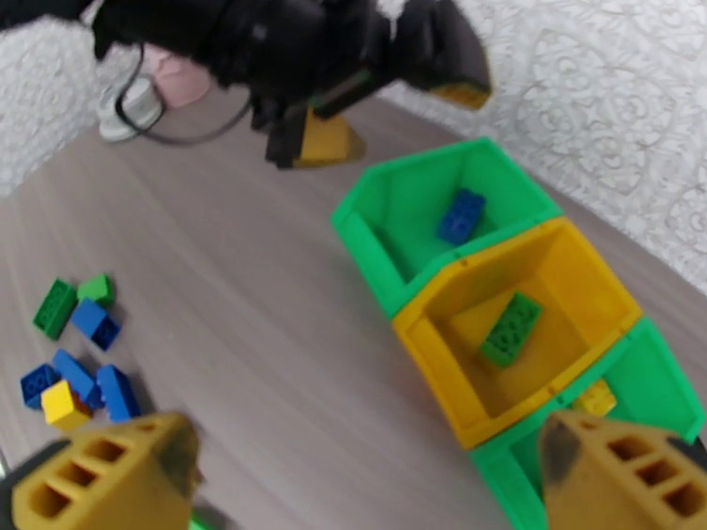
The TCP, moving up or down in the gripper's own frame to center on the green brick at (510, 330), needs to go 12.2 centimetres down.
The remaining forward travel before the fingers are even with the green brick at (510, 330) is 19.1 centimetres.
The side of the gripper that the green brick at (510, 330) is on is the right.
